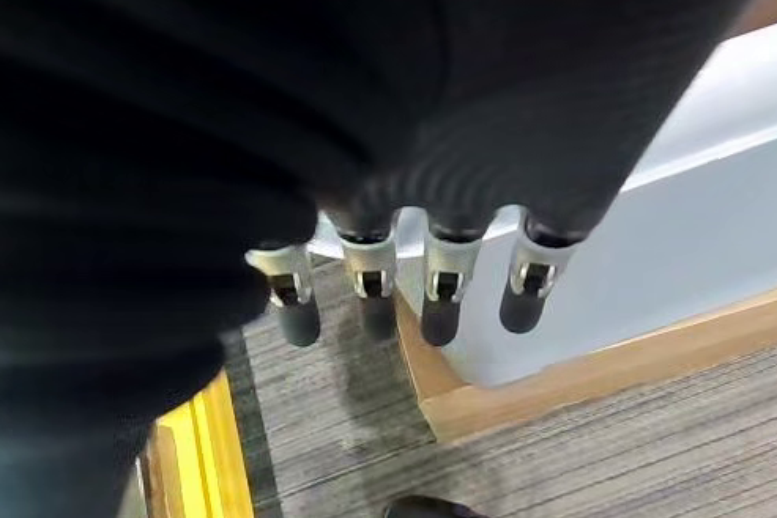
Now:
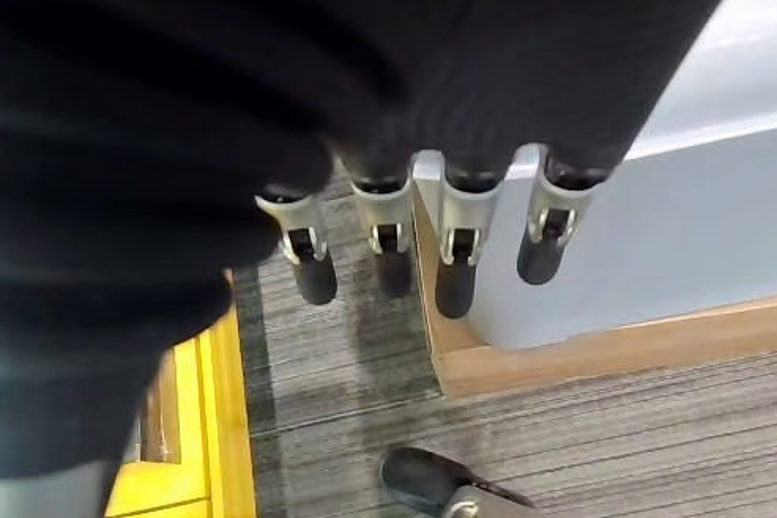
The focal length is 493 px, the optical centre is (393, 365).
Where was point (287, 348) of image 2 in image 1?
[281, 414]
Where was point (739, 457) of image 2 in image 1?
[730, 461]
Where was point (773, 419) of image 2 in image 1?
[754, 420]
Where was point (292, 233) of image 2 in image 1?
moved
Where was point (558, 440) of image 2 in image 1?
[554, 468]
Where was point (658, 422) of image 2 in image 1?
[646, 438]
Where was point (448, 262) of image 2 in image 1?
moved
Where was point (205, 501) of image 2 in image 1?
out of view
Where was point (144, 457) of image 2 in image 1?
out of view
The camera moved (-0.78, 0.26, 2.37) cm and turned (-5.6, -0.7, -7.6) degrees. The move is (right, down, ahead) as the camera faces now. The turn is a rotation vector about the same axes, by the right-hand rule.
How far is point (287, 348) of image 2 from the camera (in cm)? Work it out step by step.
Match in image 1: (281, 414)
Lens distortion: small
Corrected for the turn = (281, 414) rotated by (5.6, 0.7, 7.6) degrees = (285, 351)
Disparity in y = 351 - 348 = 3 px, too small to triangulate
Depth ≈ 69.5 cm
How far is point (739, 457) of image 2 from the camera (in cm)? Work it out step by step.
Match in image 1: (730, 461)
Lens distortion: small
Corrected for the turn = (730, 461) rotated by (5.6, 0.7, 7.6) degrees = (720, 456)
Disparity in x = 720 - 739 = -19 px
Pixels from centre = 720 - 393 = 327 px
Depth = (focal length · move right - pixels from centre · move ahead) / disparity = (493 · (-0.78) - 327 · 2.37) / (-19) = (-384.54 - 774.99) / (-19) = -1159.53 / (-19) = 61.0 cm
